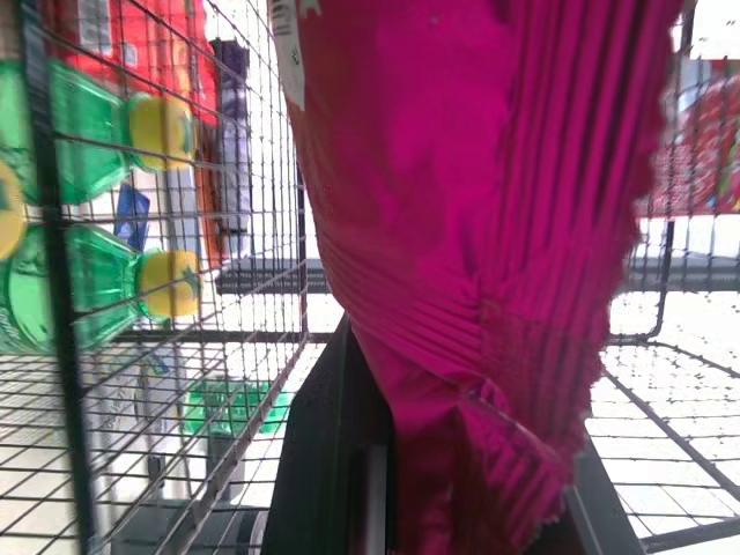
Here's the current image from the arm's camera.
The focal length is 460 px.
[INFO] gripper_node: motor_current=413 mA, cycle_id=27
**What's the depth to the point at column 296, row 444?**
6.4 cm.

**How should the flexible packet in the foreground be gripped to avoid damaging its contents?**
Gently, without crushing it.

**How far away from the viewer does the crimped pink foil at column 486, row 256 sit?**
6.0 cm.

**How far away does the point at column 331, row 426 sit from the point where this was shot?**
6.3 cm.

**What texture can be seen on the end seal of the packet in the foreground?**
The seal has crimped parallel ridges and a jagged, serrated edge.

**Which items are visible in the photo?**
The photo shows a pink packet, black wire baskets, green bottles with yellow caps, and some red packaging.

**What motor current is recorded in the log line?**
413 mA

